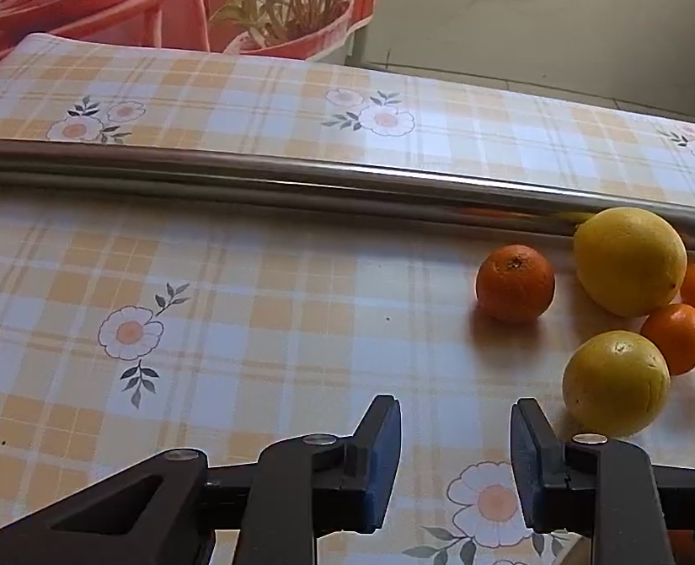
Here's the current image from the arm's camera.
Q: How much larger is the depth of the metal pole seen at (296, 182) than that of the checked tablecloth seen at (43, 300)? [millimeters]
A: around 46 mm
Q: For this photo, is the spot at (582, 400) or the spot at (161, 497) closer to the camera?
A: the spot at (161, 497)
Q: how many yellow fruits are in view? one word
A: Two
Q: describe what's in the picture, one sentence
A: An open black gripper is over a checked, flower-patterned tablecloth, with yellow and orange fruits on the right and a shiny metal bar running across behind them.
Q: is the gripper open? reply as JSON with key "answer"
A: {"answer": "yes"}
